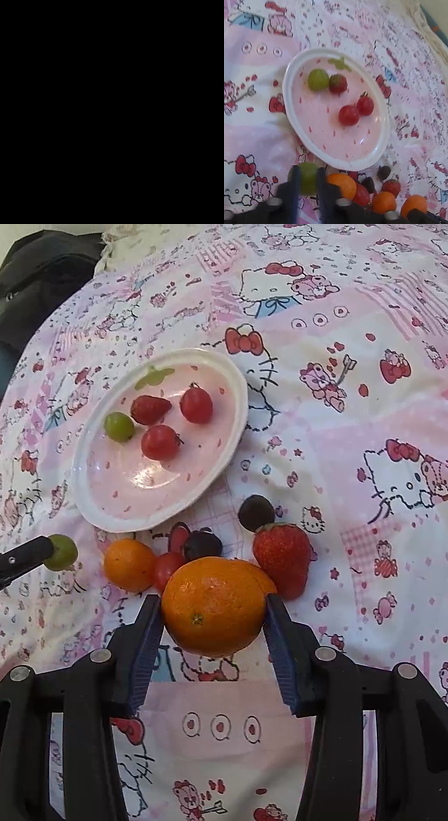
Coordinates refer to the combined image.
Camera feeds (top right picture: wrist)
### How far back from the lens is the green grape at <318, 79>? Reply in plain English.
Approximately 220 mm.

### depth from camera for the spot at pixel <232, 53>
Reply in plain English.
Depth: 162 mm.

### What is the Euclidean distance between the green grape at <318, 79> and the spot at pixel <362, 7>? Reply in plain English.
Looks like 427 mm.

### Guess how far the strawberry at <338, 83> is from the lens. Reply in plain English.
239 mm.

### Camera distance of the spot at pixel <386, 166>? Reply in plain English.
Depth: 249 mm.

